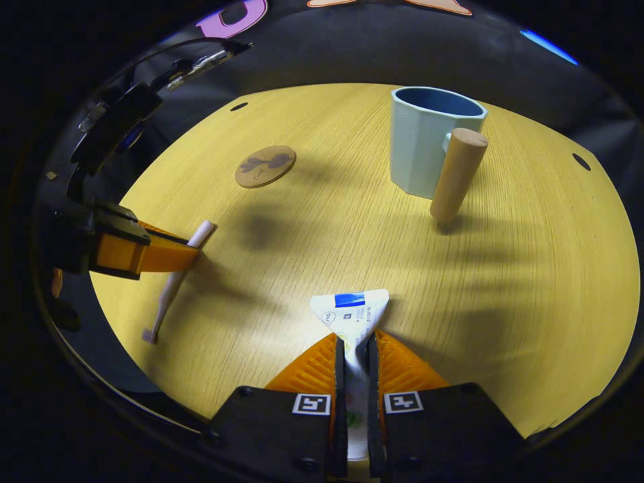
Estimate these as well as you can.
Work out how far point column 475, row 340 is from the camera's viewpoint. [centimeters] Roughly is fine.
11 centimeters.
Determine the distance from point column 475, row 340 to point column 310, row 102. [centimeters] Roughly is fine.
47 centimeters.
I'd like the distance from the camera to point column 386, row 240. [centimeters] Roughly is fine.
17 centimeters.
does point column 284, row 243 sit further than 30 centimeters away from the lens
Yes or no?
No.
